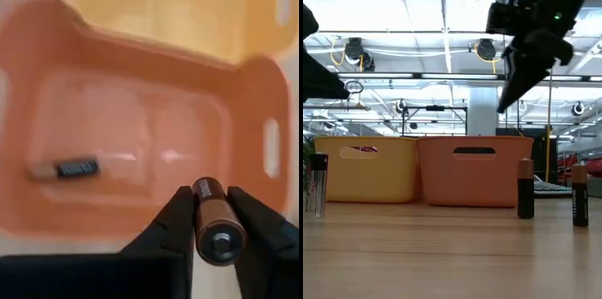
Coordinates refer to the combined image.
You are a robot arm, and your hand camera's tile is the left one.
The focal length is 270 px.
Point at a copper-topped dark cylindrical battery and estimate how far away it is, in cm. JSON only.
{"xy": [212, 223], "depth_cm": 7.1}
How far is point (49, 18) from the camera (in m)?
0.163
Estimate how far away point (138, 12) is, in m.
0.251
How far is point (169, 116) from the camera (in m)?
0.248
